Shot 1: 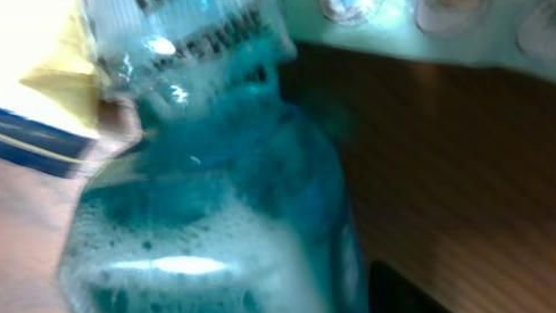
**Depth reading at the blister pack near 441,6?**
7 cm

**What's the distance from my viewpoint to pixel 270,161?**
7 cm

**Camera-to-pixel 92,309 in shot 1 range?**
6 cm

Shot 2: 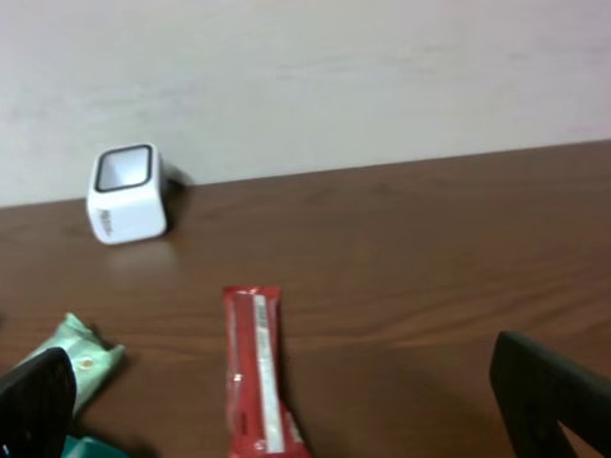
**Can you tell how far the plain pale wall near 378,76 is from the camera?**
53 cm

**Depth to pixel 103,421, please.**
28 cm

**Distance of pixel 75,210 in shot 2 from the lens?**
58 cm

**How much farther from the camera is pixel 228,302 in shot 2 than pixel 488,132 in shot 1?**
25 cm

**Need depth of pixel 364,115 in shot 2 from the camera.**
56 cm

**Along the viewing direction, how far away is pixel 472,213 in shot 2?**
46 cm

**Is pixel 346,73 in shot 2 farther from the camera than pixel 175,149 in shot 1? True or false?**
true

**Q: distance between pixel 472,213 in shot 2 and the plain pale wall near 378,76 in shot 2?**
21 cm

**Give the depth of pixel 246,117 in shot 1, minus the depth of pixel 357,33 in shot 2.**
-44 cm

